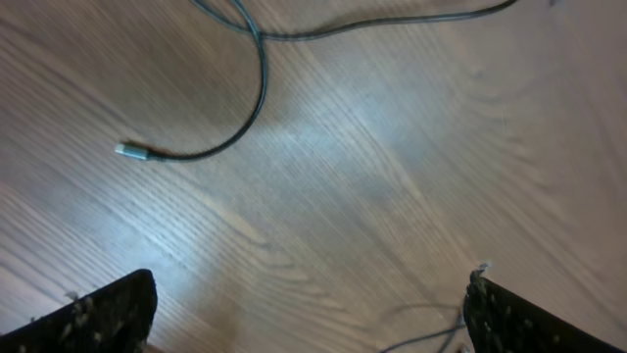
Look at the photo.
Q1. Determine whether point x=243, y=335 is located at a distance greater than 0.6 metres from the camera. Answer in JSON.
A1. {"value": false}

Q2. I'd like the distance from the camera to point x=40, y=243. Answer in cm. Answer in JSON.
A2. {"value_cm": 30.5}

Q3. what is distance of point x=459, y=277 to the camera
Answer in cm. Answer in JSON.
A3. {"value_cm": 40.2}

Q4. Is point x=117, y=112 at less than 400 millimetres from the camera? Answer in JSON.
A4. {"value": true}

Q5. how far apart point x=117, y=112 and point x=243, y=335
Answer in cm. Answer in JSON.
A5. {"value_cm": 28.0}

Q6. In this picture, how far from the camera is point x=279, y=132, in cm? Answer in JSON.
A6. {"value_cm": 30.8}

